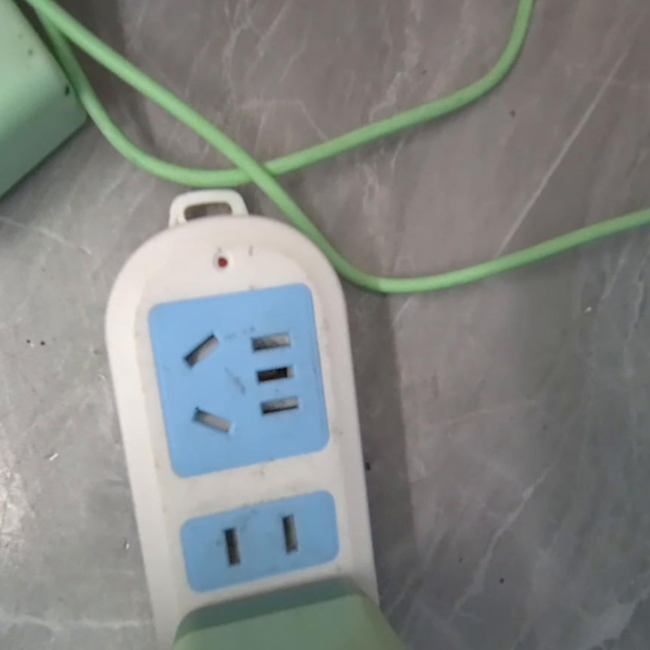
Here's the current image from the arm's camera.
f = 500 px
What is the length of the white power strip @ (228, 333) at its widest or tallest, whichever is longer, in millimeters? I make the white power strip @ (228, 333) about 91 millimeters.
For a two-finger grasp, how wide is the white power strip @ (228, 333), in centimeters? Just about 5.1 centimeters.
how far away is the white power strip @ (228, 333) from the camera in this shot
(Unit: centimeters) The camera is 10.6 centimeters from the white power strip @ (228, 333).
